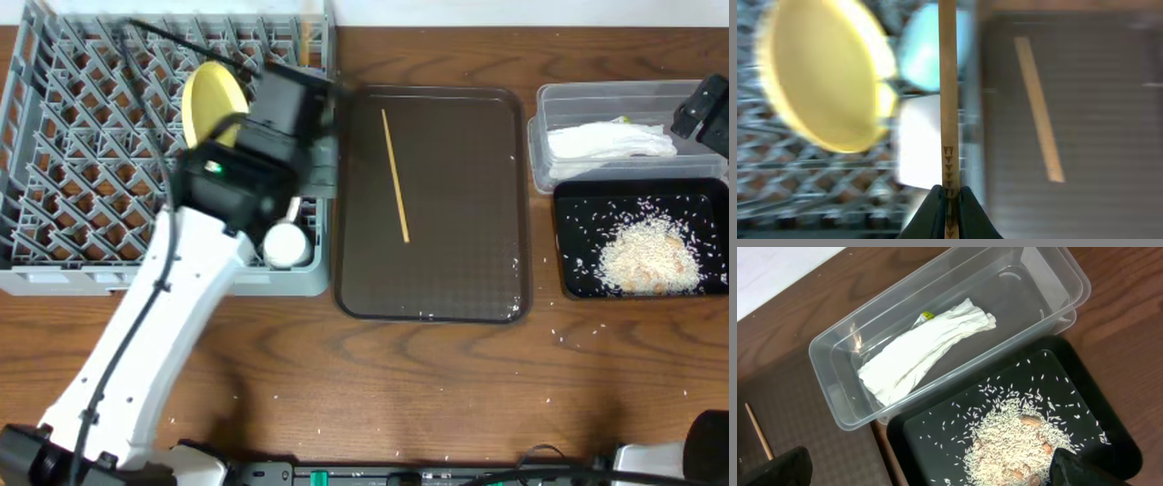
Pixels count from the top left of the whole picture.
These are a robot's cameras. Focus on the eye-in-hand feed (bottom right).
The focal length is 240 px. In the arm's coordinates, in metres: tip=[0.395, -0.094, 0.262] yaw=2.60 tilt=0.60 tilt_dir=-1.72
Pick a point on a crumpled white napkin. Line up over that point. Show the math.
Crumpled white napkin: pixel (922, 348)
Spot straight below the gripper: (976, 426)
Gap right in the picture ≈ -0.068 m
Gap up in the picture ≈ 0.110 m
Picture right, in the arm's axes = (cos(yaw), sin(yaw)) = (cos(2.60), sin(2.60)) = (-0.857, 0.516)
Picture up, in the arm's axes = (-sin(yaw), cos(yaw)) = (-0.516, -0.857)
Move = gap right × picture right + gap up × picture up = -0.068 × (-0.857, 0.516) + 0.110 × (-0.516, -0.857) = (0.002, -0.129) m
New position = tip + move = (0.395, -0.094) + (0.002, -0.129) = (0.397, -0.223) m
Distance to move = √(0.002² + (-0.129)²) = 0.129 m
Already lined up (within 0.02 m)? 0.129 ≥ 0.02, so no
